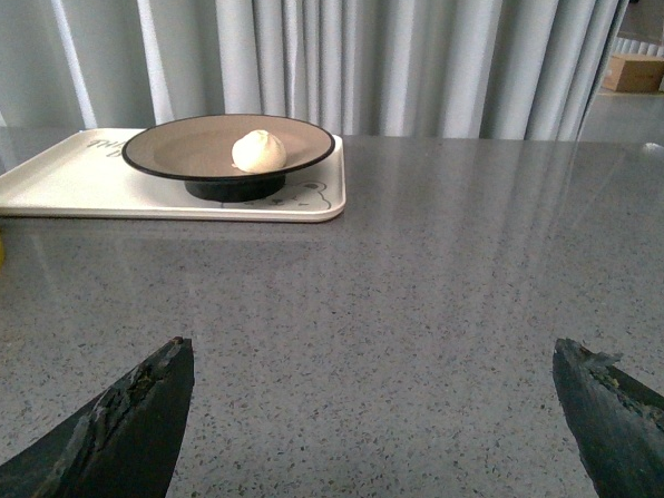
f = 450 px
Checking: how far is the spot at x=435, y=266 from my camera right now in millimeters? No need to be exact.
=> 372 millimetres.
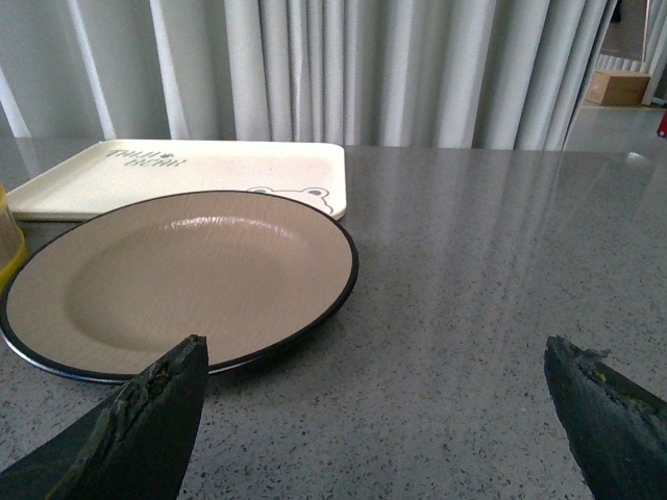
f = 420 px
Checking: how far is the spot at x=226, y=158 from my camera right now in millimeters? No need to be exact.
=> 631 millimetres.
